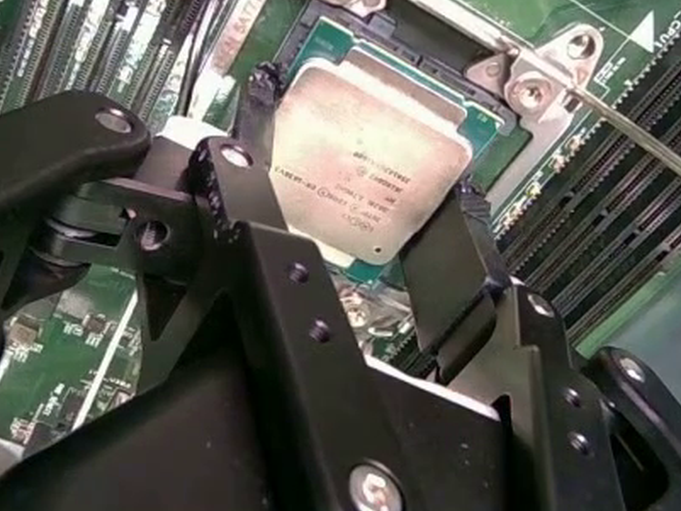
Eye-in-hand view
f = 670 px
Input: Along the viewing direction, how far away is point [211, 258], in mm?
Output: 97
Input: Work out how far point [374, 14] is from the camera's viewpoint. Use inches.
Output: 5.2
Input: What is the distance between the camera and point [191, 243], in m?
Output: 0.106
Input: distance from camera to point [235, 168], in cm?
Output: 10.9
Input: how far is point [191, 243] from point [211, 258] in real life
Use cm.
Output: 1.0
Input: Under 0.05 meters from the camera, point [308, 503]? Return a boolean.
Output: false
